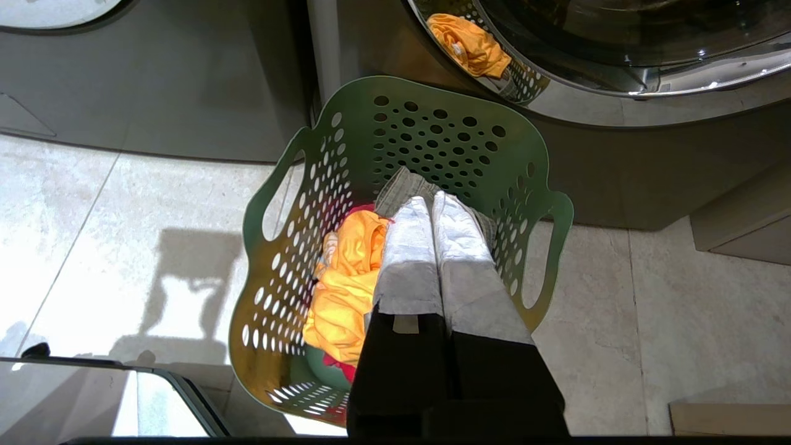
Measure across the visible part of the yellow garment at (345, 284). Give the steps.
Actual span: about 20.9 cm
Endpoints: (329, 354), (362, 211)
Span in the image = sqrt((362 - 329)^2 + (354 - 211)^2) = 147 px
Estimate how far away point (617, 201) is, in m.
0.68
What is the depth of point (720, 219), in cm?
75.1
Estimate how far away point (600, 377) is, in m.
0.69
